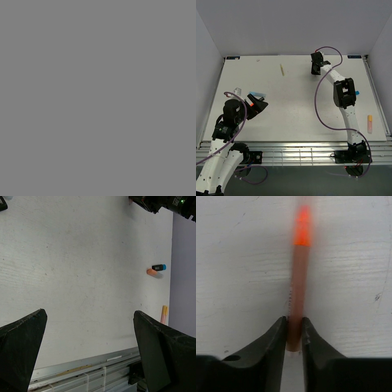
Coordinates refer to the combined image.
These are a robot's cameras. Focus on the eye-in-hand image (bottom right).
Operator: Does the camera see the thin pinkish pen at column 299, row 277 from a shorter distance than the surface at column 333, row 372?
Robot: no
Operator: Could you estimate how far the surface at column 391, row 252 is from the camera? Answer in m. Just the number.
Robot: 0.138
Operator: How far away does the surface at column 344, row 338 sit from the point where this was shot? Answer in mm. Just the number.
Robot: 149
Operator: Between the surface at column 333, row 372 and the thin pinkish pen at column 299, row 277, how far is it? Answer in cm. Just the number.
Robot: 11.2
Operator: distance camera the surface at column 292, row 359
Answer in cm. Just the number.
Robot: 15.4
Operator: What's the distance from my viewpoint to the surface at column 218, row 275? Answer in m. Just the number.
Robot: 0.150
